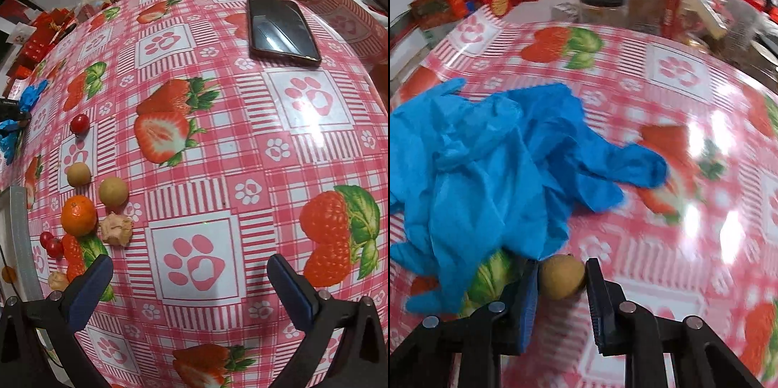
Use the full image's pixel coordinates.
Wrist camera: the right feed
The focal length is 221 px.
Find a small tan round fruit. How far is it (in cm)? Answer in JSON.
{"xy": [562, 276], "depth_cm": 10.6}
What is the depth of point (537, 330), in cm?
12.4
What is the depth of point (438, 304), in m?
0.12
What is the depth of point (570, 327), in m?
0.12
